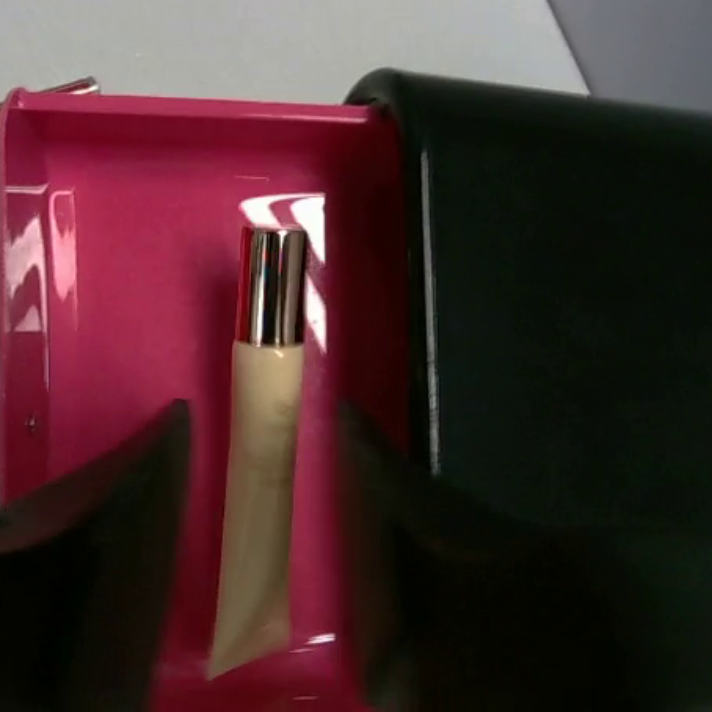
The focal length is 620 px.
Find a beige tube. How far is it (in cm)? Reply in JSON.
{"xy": [251, 613], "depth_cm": 16.0}
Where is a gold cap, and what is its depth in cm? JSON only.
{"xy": [273, 253], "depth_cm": 14.5}
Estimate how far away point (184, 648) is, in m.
0.180
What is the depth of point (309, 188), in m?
0.191
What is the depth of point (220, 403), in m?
0.185
